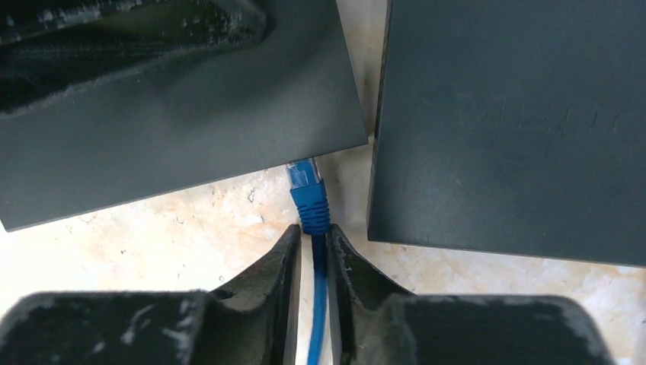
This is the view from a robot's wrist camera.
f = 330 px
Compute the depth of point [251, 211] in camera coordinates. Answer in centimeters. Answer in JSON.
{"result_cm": 15.4}
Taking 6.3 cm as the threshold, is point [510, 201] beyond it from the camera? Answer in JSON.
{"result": true}
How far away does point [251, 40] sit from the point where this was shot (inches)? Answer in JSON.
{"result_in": 4.4}
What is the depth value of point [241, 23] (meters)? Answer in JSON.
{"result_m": 0.100}
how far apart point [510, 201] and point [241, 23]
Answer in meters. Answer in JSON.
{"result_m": 0.108}
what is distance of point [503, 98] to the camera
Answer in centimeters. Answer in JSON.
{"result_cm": 11.0}
